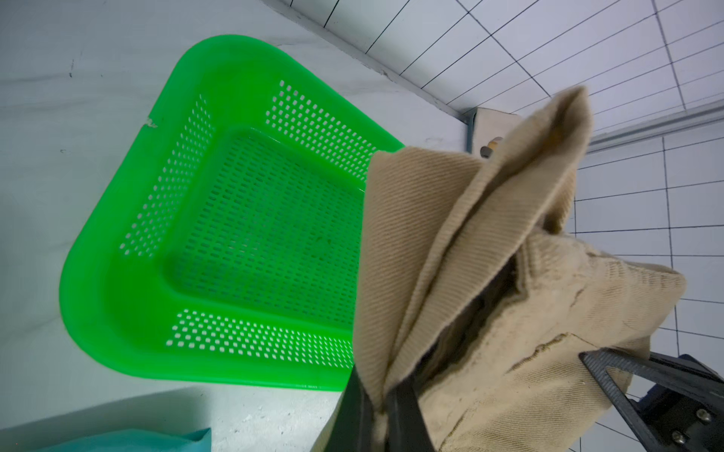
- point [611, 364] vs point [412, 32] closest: Point [611, 364]
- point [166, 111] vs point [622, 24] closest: Point [166, 111]
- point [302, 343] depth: 28.9 cm
